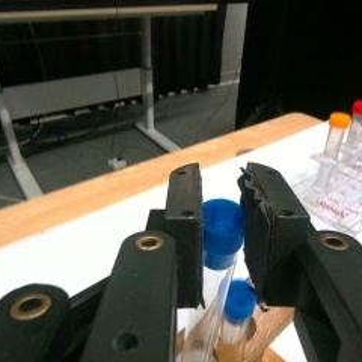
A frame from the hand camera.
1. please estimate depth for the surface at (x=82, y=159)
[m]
From the viewpoint of this photo, the surface at (x=82, y=159) is 1.74 meters away.
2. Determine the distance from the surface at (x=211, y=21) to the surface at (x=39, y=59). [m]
The surface at (x=39, y=59) lies at a distance from the surface at (x=211, y=21) of about 1.30 meters.
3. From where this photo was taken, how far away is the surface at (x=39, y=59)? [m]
The range from the camera to the surface at (x=39, y=59) is 1.77 meters.
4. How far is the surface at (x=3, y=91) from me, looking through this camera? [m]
The surface at (x=3, y=91) sits 1.48 meters from the camera.
